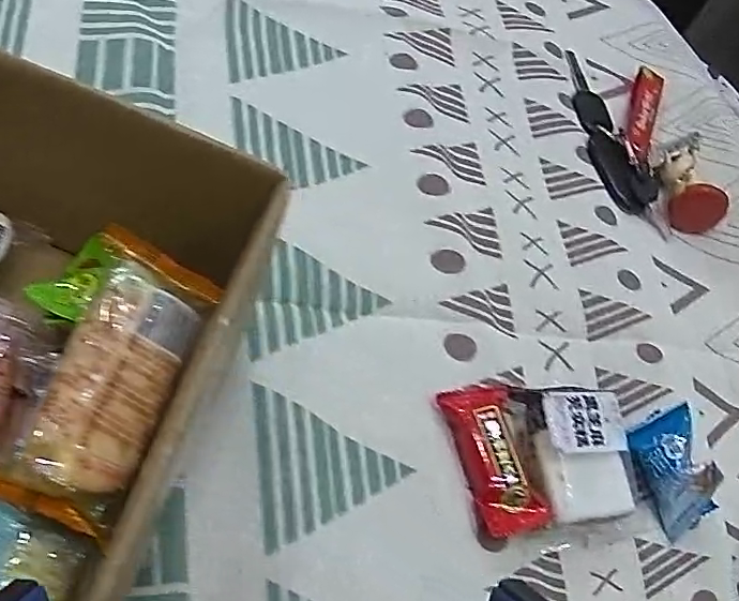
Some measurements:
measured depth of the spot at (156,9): 43 cm
